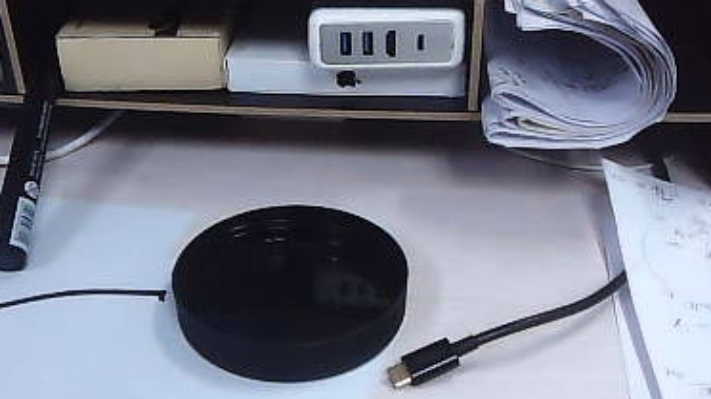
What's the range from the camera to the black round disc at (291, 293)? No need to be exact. 37 centimeters
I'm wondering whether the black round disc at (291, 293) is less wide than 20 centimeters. Yes
